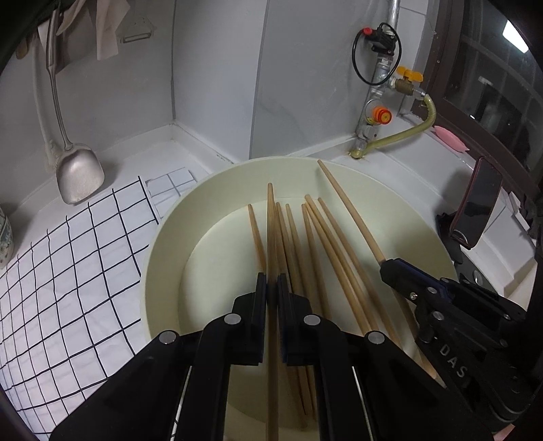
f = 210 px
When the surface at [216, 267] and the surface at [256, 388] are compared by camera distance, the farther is the surface at [216, 267].
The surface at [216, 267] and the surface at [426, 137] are 0.443m apart.
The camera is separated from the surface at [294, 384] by 0.129m.
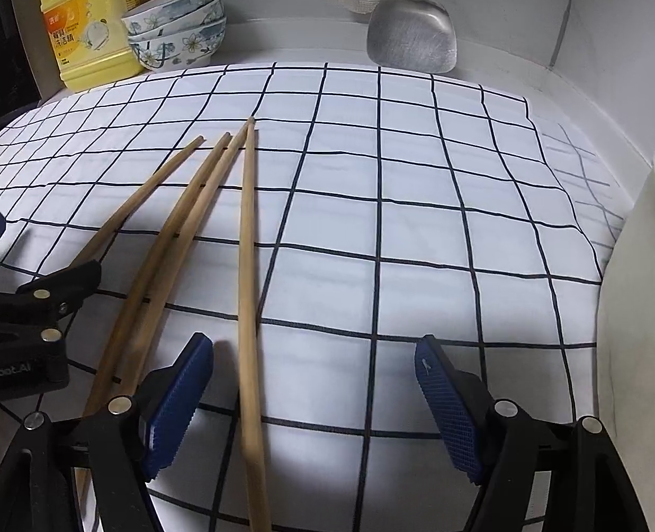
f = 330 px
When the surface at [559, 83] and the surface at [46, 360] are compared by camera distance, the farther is the surface at [559, 83].
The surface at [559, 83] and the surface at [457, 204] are 0.337m apart.
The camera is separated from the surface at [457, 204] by 0.170m.
